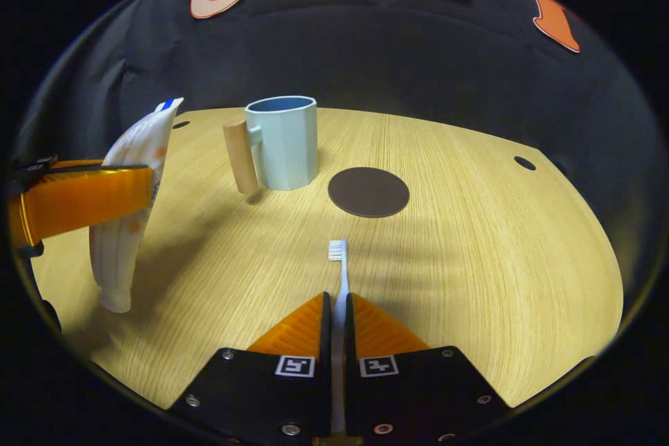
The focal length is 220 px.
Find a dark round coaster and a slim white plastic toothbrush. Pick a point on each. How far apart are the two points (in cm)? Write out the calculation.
Dark round coaster: at (368, 191), depth ≈ 23.4 cm
Slim white plastic toothbrush: at (337, 245), depth ≈ 17.8 cm
Gap in the image plane ≈ 6.3 cm
Depth gap = 23.4 - 17.8 = 5.6 cm
Total distance = √(gap in the image plane² + depth gap²) = √(6.3² + 5.6²) = 8.4 cm
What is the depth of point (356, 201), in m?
0.220
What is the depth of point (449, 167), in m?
0.278
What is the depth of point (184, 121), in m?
0.454
